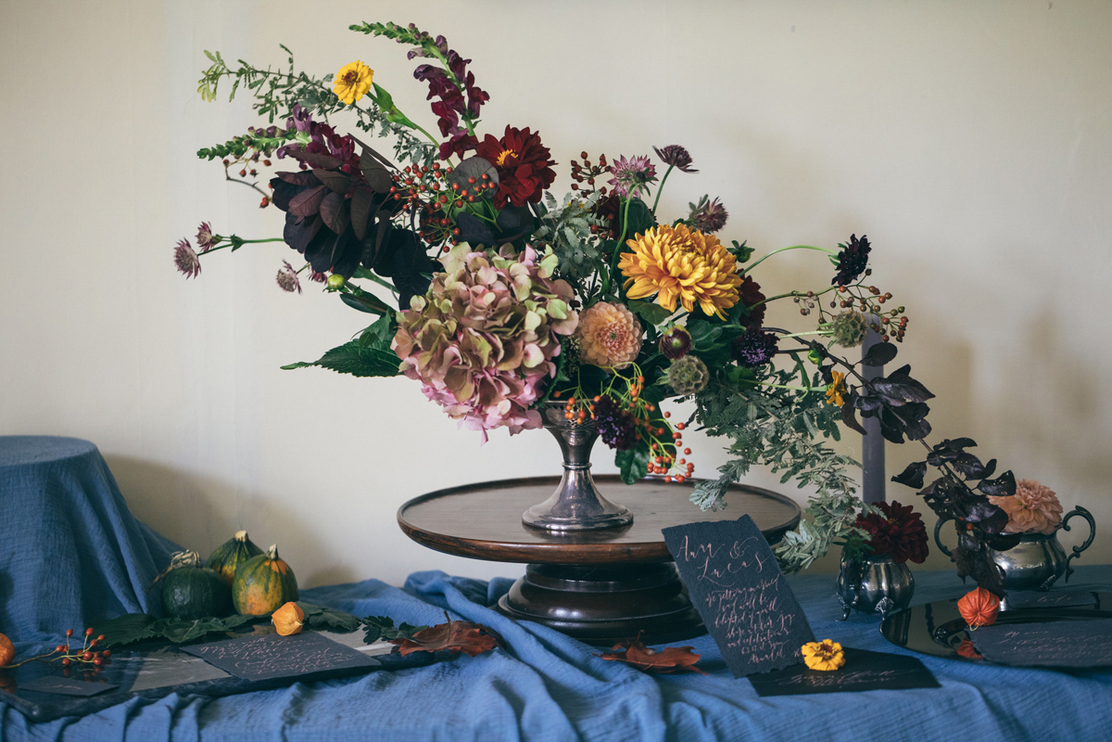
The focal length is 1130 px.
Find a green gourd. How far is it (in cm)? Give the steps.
Location: (194, 590)
Edges: (167, 569), (230, 614)
Apparent span = √((230 - 167)² + (614 - 569)²) = 77 px
Real span ≈ 6.5 cm
Depth = focal length · real span / apparent span = 1130 · 6.5 / 77 = 95.4 cm
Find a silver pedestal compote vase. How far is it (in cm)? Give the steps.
Location: (574, 481)
Edges: (562, 402), (582, 530)
Apparent span = √((582 - 562)² + (530 - 402)²) = 130 px
Real span ≈ 10.1 cm
Depth = focal length · real span / apparent span = 1130 · 10.1 / 130 = 87.8 cm
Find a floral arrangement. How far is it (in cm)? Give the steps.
Location: (582, 297)
Edges: (201, 90), (1002, 511)
Apparent span = √((1002 - 201)² + (511 - 90)²) = 905 px
Real span ≈ 65.5 cm
Depth = focal length · real span / apparent span = 1130 · 65.5 / 905 = 81.8 cm
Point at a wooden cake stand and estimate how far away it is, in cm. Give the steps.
Location: (588, 562)
Edges: (401, 529), (795, 525)
Apparent span = √((795 - 401)² + (529 - 525)²) = 394 px
Real span ≈ 30.6 cm
Depth = focal length · real span / apparent span = 1130 · 30.6 / 394 = 87.8 cm
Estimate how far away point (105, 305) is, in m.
1.12
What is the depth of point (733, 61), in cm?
113.9
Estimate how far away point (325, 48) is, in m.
1.13
